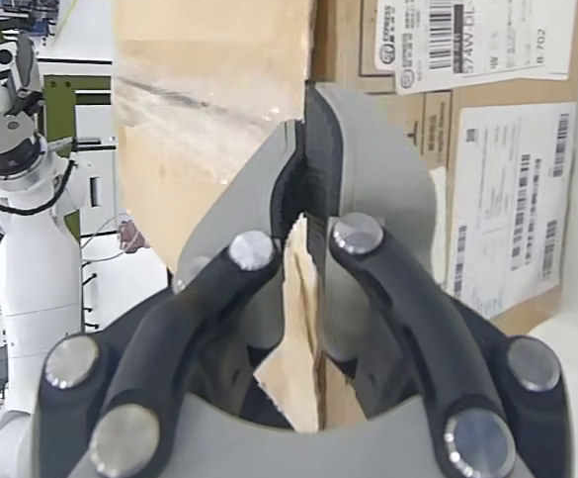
Relative to the camera, point (227,268) sits at a depth of 8.6cm.
Between point (163,88) and point (548,109), the one closer to the camera is point (548,109).
Point (67,471) sits 6.7cm from the camera.
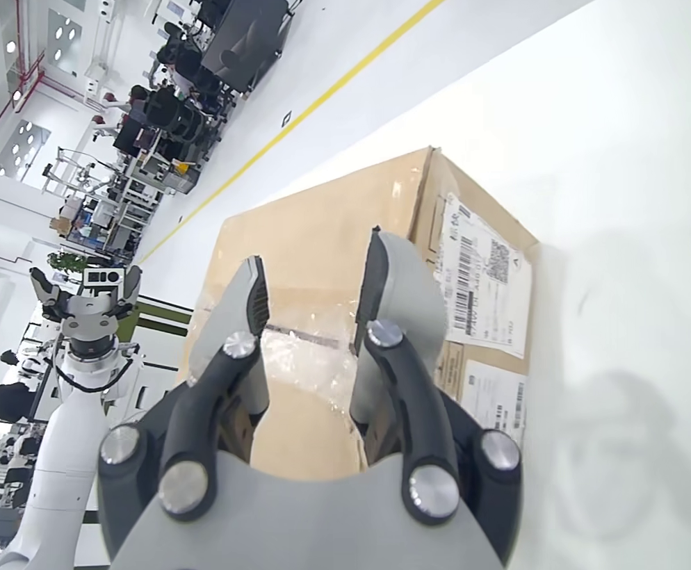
Relative to the camera, point (603,97) sits at a depth of 26.9cm.
Between point (626,208) and point (283,83), the one closer to the camera is point (626,208).
Point (293,124) sits 242.3cm from the camera.
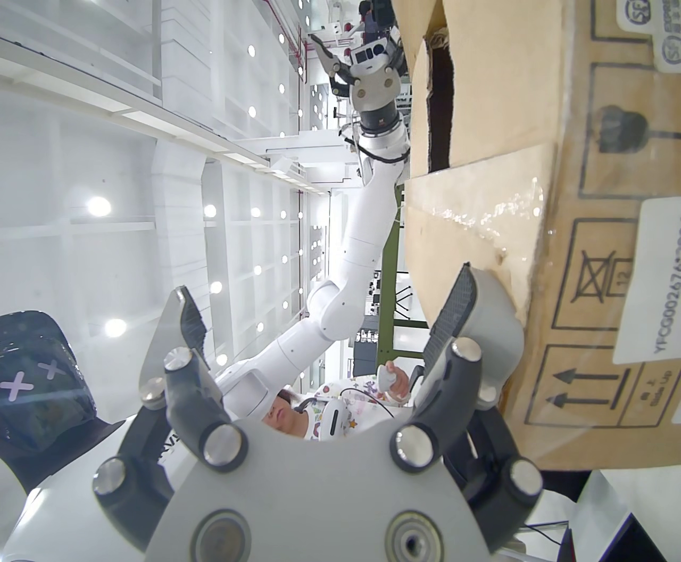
Relative to the camera, point (520,130) sits at a depth of 7.5cm.
Between point (508,277) and point (120,15), the one closer to the camera is point (508,277).
Point (337,74) sits 33.6cm from the camera.
